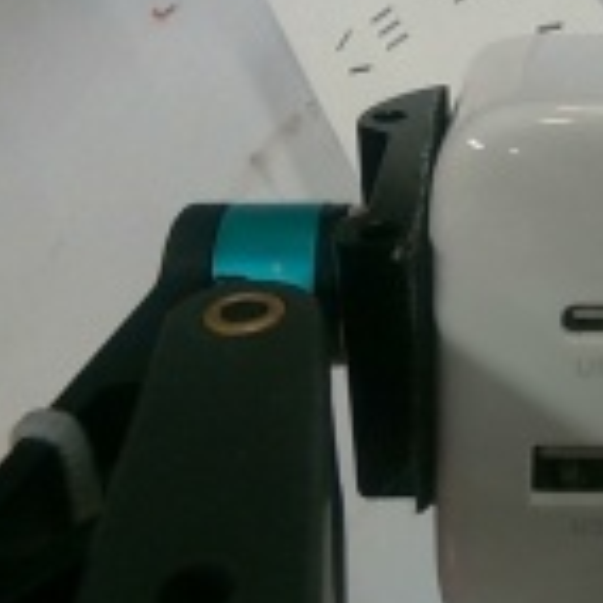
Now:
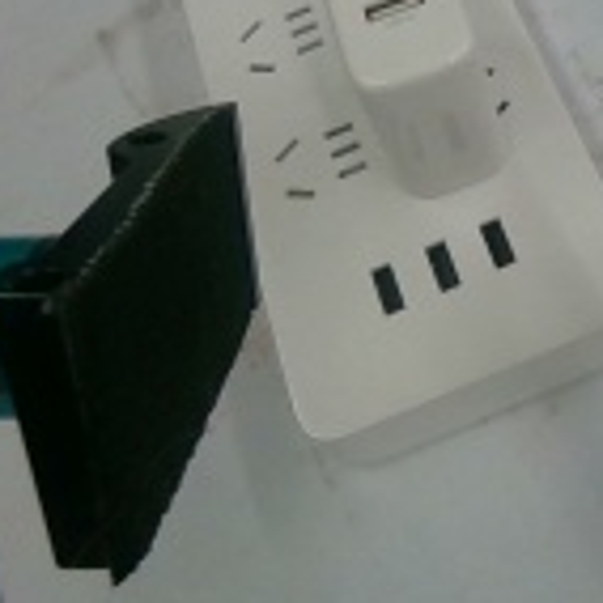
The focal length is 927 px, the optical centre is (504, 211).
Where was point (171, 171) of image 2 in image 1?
on the gripper
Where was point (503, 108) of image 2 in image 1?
out of view
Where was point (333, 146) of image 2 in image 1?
hidden
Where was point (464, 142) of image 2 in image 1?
out of view
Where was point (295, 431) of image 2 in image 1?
hidden
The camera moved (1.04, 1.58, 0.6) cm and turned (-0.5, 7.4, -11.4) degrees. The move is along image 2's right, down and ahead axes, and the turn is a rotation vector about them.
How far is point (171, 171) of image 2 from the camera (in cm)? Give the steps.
Same point in image 1: it moves with the camera, so can't triangulate
Depth ≈ 9.3 cm
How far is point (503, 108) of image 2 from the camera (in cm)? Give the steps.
Same point in image 1: out of view, so can't triangulate
Depth ≈ 23.5 cm
